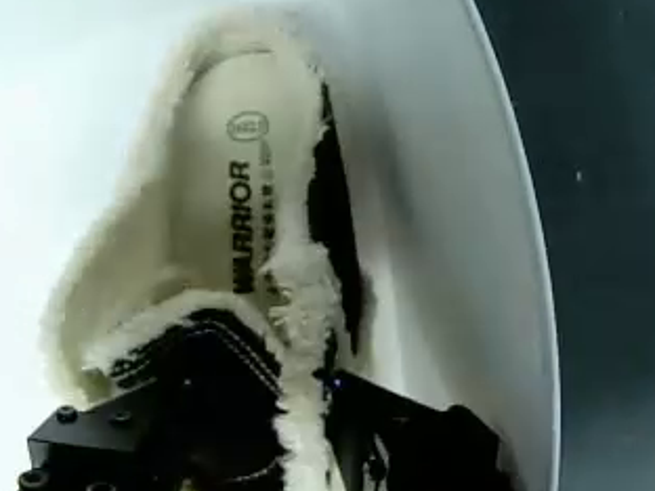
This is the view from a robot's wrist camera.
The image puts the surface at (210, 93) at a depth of 14.9 centimeters.
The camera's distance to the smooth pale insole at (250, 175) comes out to 14.8 centimeters.
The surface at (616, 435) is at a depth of 18.1 centimeters.
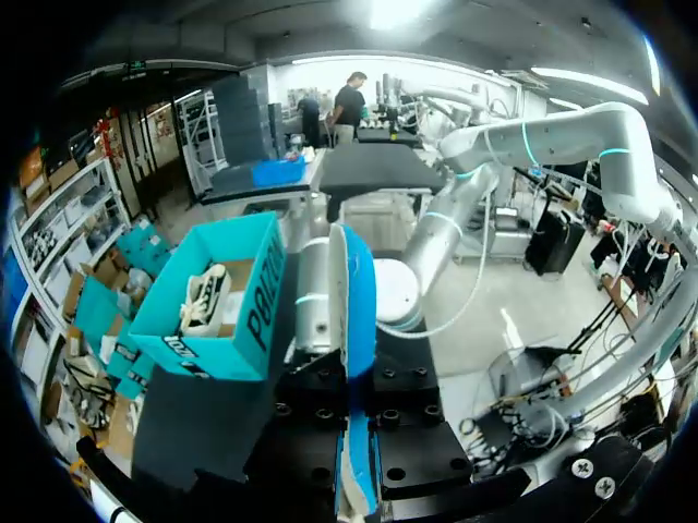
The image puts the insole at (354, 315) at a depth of 9.2 centimeters.
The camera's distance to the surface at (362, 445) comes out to 8.6 centimeters.
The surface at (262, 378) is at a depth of 39.1 centimeters.
